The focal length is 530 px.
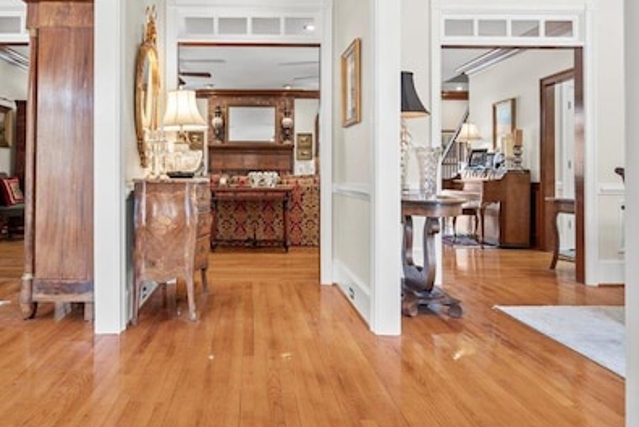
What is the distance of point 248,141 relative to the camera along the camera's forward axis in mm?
10922

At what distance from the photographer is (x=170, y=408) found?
2121 mm

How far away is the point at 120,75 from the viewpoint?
2.99m

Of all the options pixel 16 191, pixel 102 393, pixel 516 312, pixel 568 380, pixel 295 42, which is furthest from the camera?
pixel 16 191

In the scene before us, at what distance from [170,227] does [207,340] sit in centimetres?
77

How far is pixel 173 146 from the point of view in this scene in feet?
12.5

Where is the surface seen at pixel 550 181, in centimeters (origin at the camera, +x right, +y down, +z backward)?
(281, -42, -686)

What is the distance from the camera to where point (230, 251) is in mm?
6242

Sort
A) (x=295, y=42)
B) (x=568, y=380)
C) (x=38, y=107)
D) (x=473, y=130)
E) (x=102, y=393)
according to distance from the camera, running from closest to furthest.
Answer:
(x=102, y=393)
(x=568, y=380)
(x=38, y=107)
(x=295, y=42)
(x=473, y=130)

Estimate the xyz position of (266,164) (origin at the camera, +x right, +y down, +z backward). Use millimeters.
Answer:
(-1165, -1070, -11133)

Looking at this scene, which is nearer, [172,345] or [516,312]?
[172,345]

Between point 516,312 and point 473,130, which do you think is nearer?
point 516,312

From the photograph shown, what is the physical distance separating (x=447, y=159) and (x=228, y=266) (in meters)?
5.79

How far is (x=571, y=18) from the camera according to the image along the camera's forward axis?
15.6 feet

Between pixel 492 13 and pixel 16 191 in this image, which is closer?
pixel 492 13

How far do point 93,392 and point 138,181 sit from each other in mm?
1403

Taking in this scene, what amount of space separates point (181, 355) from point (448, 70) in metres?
7.41

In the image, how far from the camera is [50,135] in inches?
125

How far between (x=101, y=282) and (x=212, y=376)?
40.5 inches

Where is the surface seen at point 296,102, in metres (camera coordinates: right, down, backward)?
(-0.50, -2.38, -11.07)

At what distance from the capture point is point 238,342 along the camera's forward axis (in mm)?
2969

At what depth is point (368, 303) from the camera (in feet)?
11.1

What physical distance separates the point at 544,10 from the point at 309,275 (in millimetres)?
3125
